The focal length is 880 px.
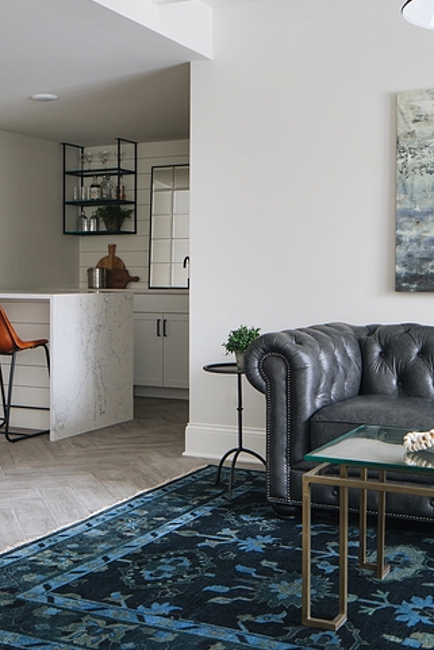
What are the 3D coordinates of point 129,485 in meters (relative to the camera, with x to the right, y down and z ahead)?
(-0.46, 0.84, 4.63)

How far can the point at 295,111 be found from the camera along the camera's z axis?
16.7 ft

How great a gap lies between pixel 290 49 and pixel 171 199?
3655 mm

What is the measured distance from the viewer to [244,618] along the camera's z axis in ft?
9.33

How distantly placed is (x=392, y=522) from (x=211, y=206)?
2.31 metres

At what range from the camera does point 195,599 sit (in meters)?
3.00

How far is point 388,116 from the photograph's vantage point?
4869mm

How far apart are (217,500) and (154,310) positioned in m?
4.08

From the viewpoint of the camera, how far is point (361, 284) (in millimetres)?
4984

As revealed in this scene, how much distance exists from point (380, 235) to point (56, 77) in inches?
101

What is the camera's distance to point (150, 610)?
2.90 meters

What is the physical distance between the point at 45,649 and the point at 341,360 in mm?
2244

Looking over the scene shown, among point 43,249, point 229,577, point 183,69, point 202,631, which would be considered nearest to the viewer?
point 202,631

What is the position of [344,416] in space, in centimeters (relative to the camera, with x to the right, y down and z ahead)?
(57, 41, 397)

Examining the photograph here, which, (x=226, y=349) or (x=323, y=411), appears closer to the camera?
(x=323, y=411)

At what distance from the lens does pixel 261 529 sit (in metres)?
3.86

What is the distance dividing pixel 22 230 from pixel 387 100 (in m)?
4.67

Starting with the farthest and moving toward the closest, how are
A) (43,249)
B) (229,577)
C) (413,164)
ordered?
(43,249) > (413,164) > (229,577)

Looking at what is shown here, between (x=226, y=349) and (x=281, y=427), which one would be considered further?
(x=226, y=349)

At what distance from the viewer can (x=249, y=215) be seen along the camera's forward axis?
17.3 ft

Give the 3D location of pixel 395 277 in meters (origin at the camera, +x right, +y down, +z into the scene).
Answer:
(0.99, -0.27, 4.88)

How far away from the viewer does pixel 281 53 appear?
16.8 ft

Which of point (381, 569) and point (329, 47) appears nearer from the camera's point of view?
point (381, 569)
